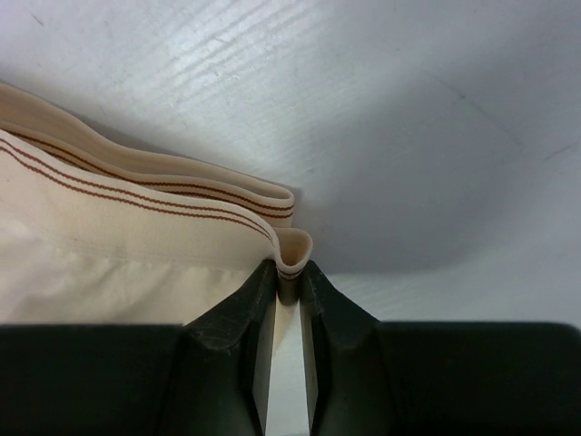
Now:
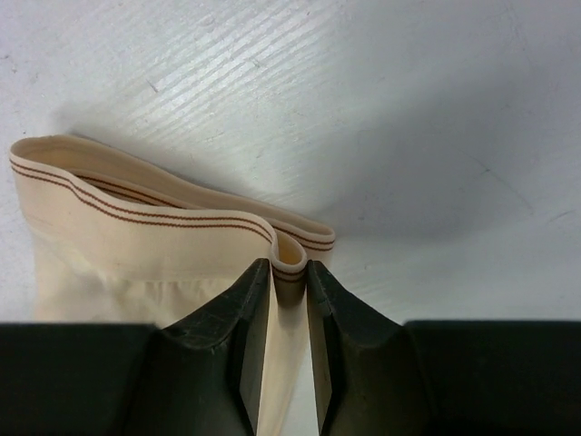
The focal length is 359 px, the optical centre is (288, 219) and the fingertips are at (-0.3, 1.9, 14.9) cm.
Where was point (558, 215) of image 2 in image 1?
[555, 152]
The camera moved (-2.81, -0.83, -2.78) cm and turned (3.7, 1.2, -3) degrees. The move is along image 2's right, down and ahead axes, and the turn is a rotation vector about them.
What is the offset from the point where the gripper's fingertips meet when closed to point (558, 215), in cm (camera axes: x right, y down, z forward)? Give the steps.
In image 1: (555, 152)
Lens distortion: small
Corrected for the turn = (555, 152) rotated by (-3.7, -1.2, 3) degrees = (544, 190)
Disparity in y = 190 − 215 = -25 px
Pixels from centre = 190 − 219 = -29 px
Depth = (focal length × move down − pixels from centre × move ahead) ÷ disparity = (359 × (-0.83) − (-29) × (-2.78)) ÷ (-25) = (-297.97 − 80.62) ÷ (-25) = -378.59 ÷ (-25) = 15.1 cm
Right of the camera ≈ 11.5 cm
Down from the camera ≈ -0.2 cm
From the fingertips = (right, down, depth) − fingertips = (11.5, -0.2, 15.1) − (-0.3, 1.9, 14.9) = (11.8, -2.1, 0.2) cm
Would the fingertips close on that exact spot? no
